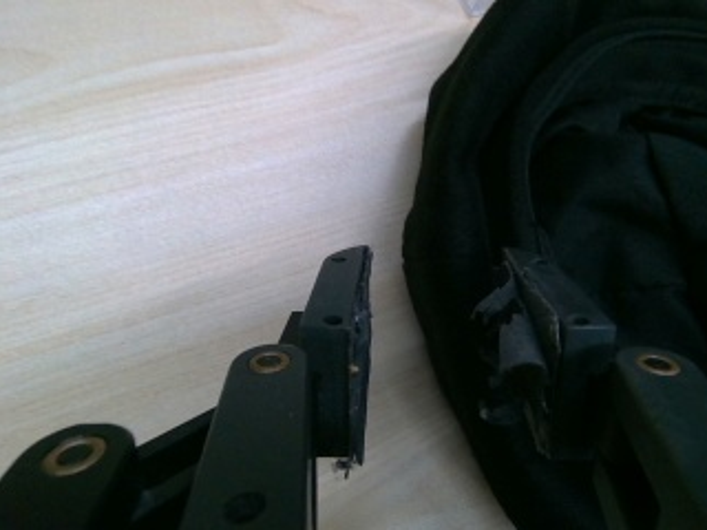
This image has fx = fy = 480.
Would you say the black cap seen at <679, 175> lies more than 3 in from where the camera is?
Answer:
yep
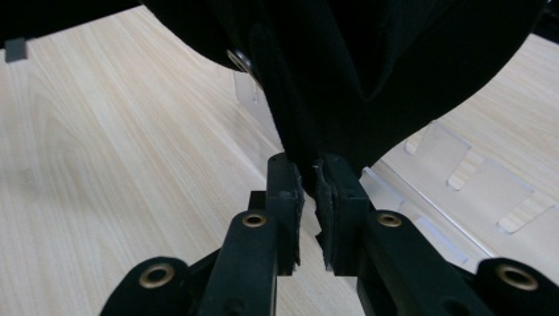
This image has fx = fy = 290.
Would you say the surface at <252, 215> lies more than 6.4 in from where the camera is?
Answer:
nope
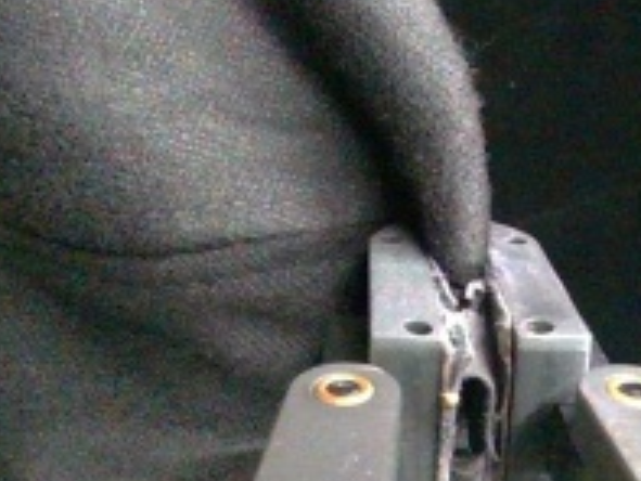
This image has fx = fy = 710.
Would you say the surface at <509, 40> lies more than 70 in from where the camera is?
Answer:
nope
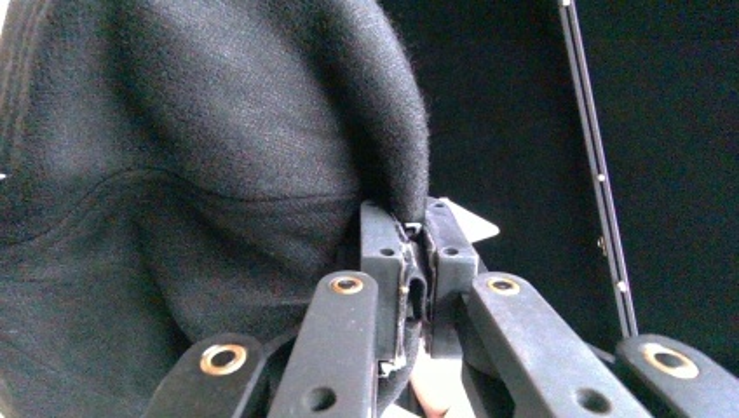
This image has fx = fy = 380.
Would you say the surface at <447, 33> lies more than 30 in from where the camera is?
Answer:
yep
